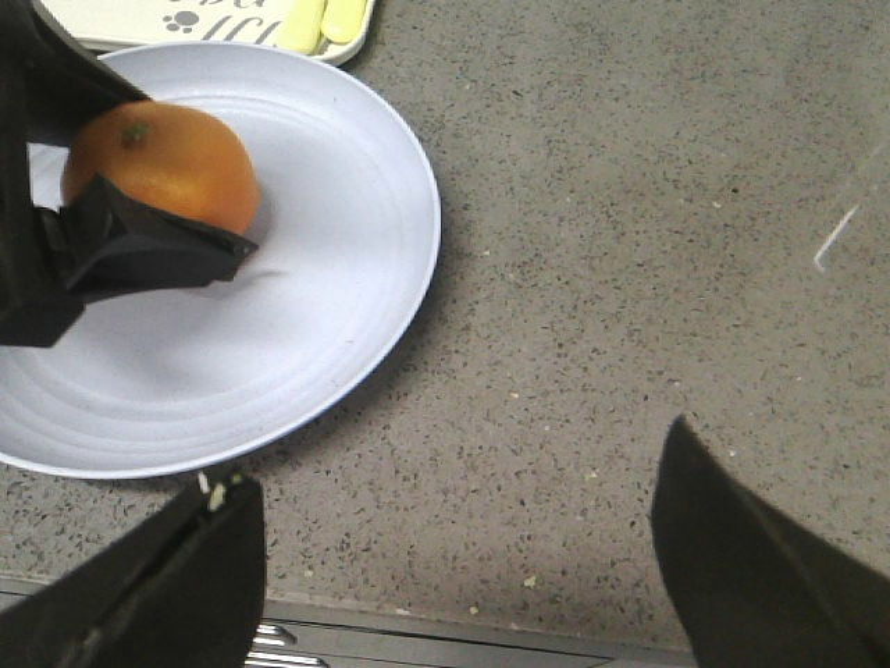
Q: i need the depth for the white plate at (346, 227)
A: About 32.3 cm from the camera.
